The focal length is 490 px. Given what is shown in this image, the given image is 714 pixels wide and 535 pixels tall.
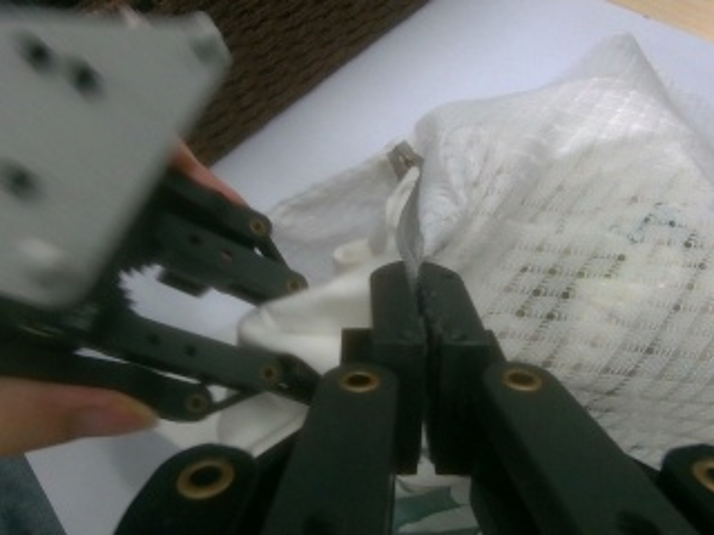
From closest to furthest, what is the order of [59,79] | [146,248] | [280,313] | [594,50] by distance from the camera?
[59,79], [146,248], [280,313], [594,50]

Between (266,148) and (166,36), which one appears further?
(266,148)

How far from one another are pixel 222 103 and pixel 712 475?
31.7 centimetres

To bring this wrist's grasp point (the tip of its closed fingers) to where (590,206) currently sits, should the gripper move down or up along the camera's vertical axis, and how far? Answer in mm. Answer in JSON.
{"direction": "up", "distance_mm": 25}

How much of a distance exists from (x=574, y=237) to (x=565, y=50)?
266 mm

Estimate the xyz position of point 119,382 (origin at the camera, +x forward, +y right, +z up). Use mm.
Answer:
(108, -53, -26)

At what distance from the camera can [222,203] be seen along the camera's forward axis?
15.8 cm

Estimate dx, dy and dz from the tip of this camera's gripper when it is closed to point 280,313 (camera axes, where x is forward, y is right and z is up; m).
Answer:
(0.046, -0.036, -0.008)

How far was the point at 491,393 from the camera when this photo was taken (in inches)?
3.11

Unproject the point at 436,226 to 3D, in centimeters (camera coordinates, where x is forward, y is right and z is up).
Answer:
(14.1, 2.3, 1.2)

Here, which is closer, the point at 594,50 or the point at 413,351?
the point at 413,351

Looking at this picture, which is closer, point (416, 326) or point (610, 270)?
point (416, 326)

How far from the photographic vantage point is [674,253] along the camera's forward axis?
0.451 feet

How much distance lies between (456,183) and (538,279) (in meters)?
0.038

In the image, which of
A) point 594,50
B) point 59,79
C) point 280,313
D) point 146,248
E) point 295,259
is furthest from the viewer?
point 594,50

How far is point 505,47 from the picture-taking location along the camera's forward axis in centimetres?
35.5

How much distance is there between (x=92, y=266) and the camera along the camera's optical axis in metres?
0.063

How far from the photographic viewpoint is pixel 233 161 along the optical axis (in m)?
0.339

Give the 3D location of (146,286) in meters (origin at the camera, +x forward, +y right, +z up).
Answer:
(0.296, -0.128, -0.012)

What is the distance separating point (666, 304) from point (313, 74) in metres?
0.293

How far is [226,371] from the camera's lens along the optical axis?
0.144m

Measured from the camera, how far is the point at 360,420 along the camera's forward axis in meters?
0.074

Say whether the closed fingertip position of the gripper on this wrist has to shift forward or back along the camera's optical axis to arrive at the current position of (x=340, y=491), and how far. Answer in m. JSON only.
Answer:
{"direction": "back", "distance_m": 0.052}

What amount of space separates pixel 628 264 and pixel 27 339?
0.490ft

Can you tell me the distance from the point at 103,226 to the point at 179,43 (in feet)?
0.098

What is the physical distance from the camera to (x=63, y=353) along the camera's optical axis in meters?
0.099

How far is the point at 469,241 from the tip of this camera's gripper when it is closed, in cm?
4.3
